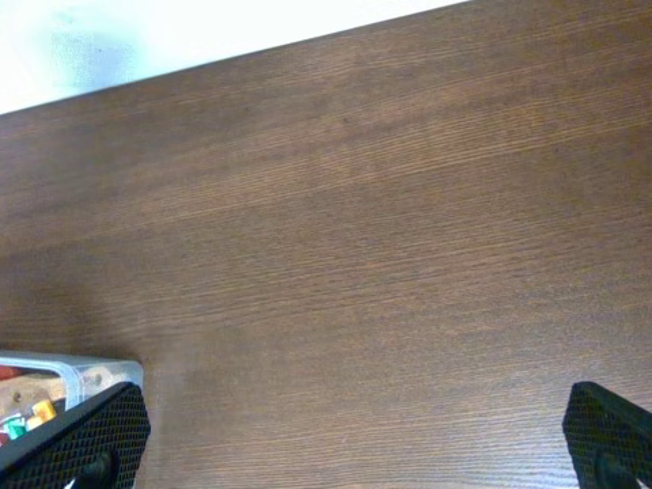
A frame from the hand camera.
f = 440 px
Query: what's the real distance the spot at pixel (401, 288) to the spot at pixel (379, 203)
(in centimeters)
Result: Roughly 7.6 cm in a straight line.
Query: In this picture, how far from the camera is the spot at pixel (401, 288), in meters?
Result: 0.369 m or so.
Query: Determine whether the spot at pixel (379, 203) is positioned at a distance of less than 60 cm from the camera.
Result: Yes.
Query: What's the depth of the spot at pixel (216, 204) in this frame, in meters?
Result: Looks like 0.413 m.
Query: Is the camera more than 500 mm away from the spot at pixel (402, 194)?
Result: No.
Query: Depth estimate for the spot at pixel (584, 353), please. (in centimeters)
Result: About 33.4 cm from the camera.
